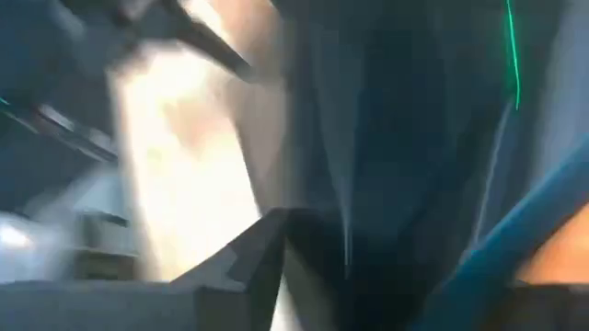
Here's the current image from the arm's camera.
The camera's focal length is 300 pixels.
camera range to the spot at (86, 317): 1.4 inches
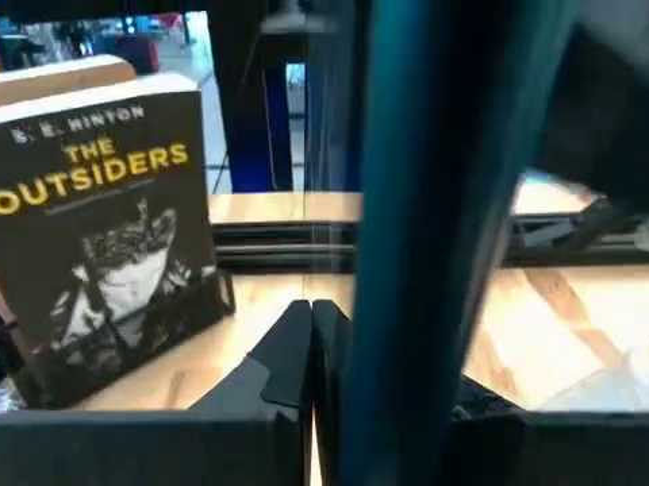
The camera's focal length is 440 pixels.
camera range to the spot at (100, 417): 1.3 inches
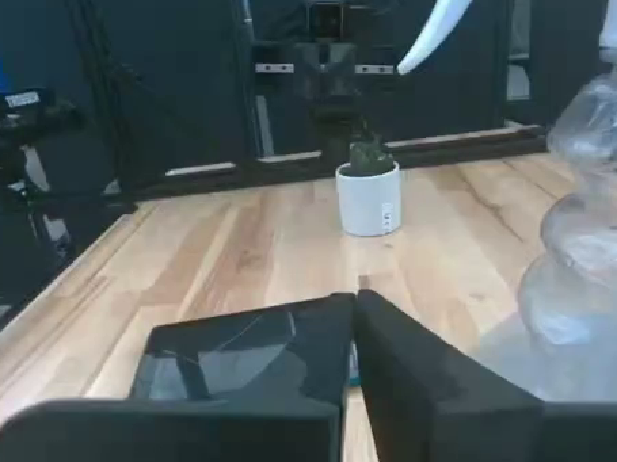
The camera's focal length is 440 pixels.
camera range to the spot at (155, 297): 18.0 inches
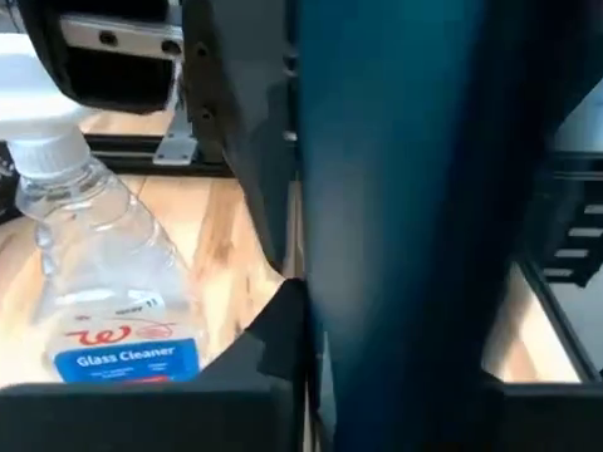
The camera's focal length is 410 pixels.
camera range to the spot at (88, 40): 5.3 inches
